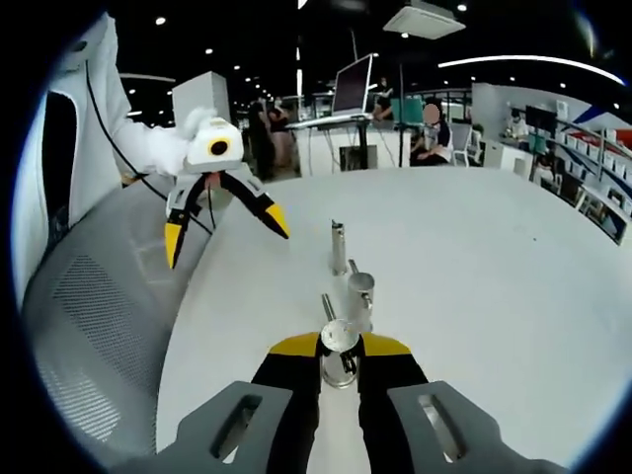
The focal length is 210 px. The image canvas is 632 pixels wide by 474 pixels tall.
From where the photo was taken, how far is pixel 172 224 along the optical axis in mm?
185

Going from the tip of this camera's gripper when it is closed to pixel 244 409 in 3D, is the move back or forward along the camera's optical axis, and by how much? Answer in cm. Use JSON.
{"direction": "back", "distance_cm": 7.9}

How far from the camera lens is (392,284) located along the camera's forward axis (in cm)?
22.3

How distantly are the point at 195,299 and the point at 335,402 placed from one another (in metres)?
0.204

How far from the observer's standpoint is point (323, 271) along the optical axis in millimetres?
253

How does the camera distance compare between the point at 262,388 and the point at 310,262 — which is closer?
the point at 262,388

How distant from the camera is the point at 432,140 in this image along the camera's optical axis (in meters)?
2.016

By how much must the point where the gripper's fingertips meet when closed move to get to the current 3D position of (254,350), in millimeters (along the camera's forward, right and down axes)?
(39, -72, 38)

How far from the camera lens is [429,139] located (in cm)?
203.8

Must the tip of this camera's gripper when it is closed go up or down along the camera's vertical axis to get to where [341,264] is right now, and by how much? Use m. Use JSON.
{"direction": "up", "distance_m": 0.036}

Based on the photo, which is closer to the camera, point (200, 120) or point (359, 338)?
point (359, 338)

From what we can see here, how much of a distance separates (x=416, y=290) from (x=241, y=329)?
0.621 ft

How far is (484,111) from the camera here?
129.21 inches

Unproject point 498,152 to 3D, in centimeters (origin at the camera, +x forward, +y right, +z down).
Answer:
(215.9, 256.4, -134.2)

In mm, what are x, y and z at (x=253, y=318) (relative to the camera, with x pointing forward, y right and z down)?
(197, -78, 80)

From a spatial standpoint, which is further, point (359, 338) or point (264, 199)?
point (264, 199)

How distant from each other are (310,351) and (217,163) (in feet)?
0.807

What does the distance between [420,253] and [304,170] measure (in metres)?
2.038

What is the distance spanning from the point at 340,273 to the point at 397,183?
1.197 feet

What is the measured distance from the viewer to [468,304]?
18.2 cm

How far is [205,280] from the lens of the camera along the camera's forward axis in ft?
0.814

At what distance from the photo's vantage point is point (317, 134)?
1.880 meters

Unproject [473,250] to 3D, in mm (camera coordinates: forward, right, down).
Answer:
(256, 215, 13)

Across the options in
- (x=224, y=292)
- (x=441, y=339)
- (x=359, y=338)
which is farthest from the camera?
(x=224, y=292)

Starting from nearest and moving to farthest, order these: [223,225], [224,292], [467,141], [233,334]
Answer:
[233,334] → [224,292] → [223,225] → [467,141]

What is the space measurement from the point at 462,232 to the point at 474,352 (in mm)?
218

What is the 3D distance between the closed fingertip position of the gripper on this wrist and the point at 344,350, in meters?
0.034
